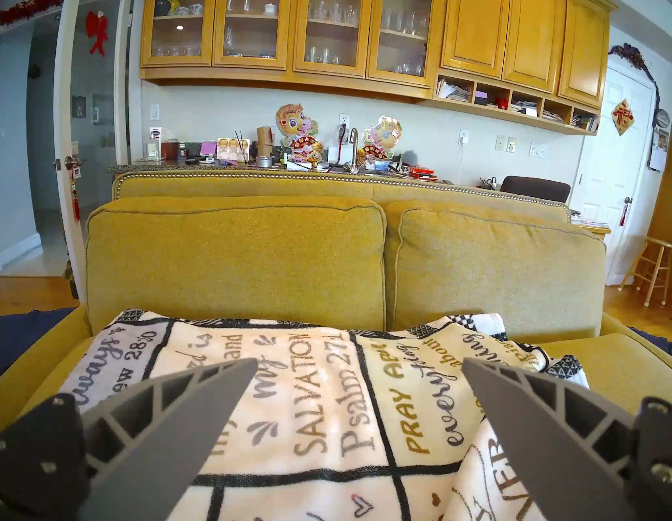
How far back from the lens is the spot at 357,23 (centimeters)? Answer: About 171.5 cm.
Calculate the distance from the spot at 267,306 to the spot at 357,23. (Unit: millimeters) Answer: About 1844 mm.
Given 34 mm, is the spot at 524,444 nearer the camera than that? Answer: No.
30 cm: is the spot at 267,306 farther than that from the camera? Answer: Yes.
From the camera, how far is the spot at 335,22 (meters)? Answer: About 1.710 m.
